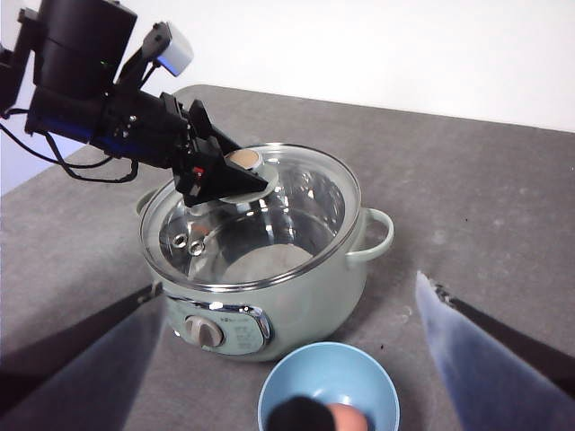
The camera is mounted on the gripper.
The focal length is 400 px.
Comparing how far the spot at x=92, y=19 and the plate at x=279, y=395 are from the camera, the nearer is the spot at x=92, y=19.
From the viewpoint of this photo, the egg at x=346, y=417 is 37cm away.
A straight line from the spot at x=226, y=178 to the egg at x=346, y=417 would be 25cm long.
The distance separating the plate at x=279, y=395 and the spot at x=2, y=235 is roughly 58cm.
Of the pair the spot at x=535, y=93 and the spot at x=23, y=184, the one farther out is the spot at x=23, y=184.
